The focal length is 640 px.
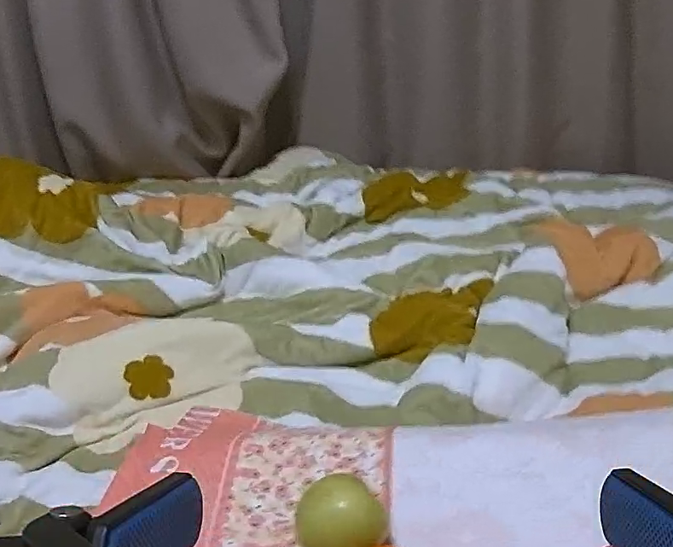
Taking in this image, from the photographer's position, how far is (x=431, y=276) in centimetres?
98.0

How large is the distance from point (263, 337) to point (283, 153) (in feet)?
2.31

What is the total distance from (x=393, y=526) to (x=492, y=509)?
6.4cm

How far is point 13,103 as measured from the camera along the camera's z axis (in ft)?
4.47

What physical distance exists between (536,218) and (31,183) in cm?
92.5

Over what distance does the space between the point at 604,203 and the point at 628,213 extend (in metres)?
0.07

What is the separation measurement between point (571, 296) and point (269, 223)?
1.808 ft

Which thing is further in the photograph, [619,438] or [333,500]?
[619,438]

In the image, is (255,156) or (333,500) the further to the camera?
(255,156)

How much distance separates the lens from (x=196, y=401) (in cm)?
77.7

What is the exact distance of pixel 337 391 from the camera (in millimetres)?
772

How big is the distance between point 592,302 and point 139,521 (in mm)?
907

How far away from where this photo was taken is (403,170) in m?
1.40

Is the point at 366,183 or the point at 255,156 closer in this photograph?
the point at 366,183

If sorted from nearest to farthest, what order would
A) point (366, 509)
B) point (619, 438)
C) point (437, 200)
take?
point (366, 509)
point (619, 438)
point (437, 200)

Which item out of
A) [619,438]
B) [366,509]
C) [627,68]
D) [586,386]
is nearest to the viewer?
[366,509]

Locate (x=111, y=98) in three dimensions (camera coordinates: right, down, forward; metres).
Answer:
(-0.512, -0.400, 1.346)

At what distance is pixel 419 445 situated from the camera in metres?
0.43

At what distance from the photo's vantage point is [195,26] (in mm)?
1255

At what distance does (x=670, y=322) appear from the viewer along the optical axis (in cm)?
84.5

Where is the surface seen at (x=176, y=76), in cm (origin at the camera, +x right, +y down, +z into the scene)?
(-36.3, -44.3, 135.2)

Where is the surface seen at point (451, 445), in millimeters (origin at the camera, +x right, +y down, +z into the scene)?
(80, 120, 429)

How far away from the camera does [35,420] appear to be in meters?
0.75
